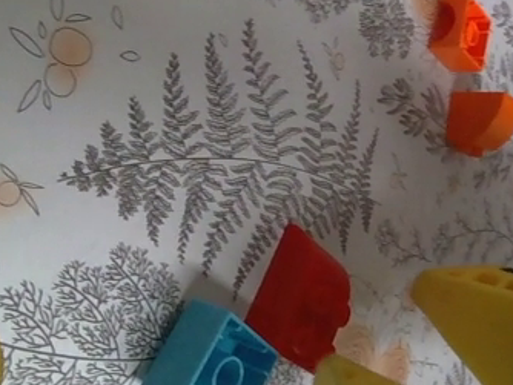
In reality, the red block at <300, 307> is 0.036 meters wide.
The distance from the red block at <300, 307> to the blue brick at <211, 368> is 0.045 meters.
